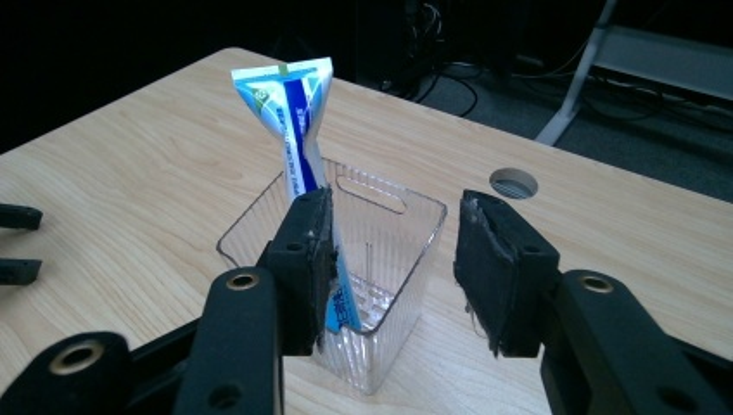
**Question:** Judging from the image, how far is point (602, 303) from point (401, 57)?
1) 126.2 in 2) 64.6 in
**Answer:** 2)

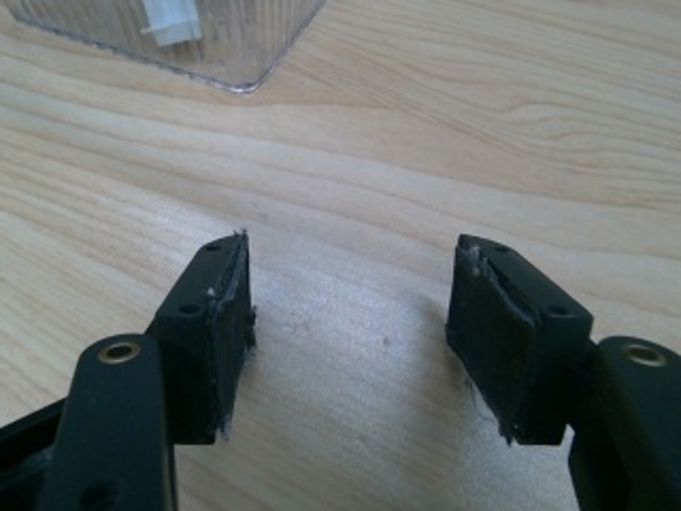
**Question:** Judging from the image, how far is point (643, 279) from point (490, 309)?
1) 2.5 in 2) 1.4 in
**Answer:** 1)

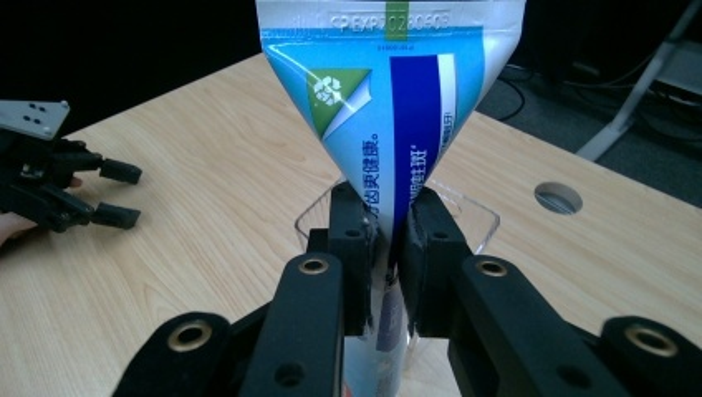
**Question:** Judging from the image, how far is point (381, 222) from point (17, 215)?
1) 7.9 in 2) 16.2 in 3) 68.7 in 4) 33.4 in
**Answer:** 2)

